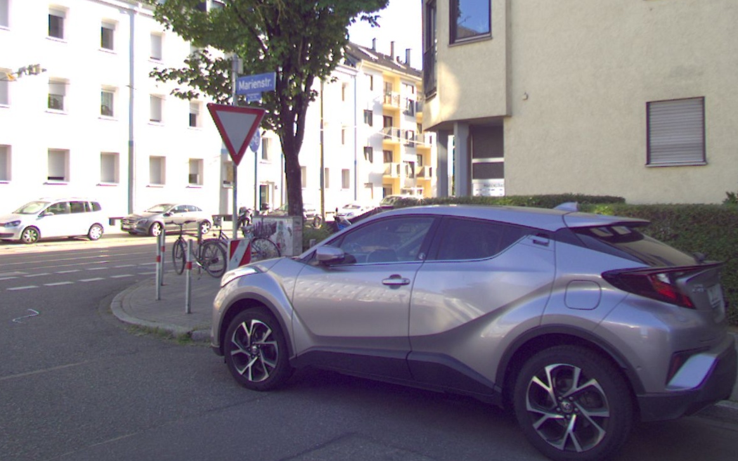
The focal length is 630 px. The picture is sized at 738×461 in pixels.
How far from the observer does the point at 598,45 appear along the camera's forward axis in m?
10.8

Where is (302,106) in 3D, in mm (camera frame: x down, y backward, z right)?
(-2856, -14733, -1562)

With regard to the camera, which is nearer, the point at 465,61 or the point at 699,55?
the point at 699,55

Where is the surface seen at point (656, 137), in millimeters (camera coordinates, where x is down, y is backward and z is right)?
(-1479, -10271, 4683)

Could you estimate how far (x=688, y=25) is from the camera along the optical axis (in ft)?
32.3

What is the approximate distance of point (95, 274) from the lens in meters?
13.6

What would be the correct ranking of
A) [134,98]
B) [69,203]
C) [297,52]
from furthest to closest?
[134,98]
[69,203]
[297,52]

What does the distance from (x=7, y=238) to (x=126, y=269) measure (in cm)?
1071

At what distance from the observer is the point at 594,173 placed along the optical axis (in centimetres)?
1090

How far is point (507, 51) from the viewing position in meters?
11.7

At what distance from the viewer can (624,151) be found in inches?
417

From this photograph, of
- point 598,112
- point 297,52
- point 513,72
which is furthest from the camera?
point 297,52

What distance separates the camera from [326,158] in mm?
43592

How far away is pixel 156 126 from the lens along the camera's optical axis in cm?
3168

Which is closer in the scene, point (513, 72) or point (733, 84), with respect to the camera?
point (733, 84)

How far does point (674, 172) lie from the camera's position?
10090mm

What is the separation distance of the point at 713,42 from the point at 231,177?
3000cm

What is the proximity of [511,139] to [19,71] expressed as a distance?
70.3 feet

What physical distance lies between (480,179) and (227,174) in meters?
23.8

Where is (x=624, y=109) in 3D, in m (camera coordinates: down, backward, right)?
(-1.99, -10.54, 4.28)

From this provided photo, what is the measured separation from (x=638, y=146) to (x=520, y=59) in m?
2.69

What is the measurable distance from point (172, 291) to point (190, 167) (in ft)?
80.1

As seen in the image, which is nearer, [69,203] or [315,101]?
[315,101]
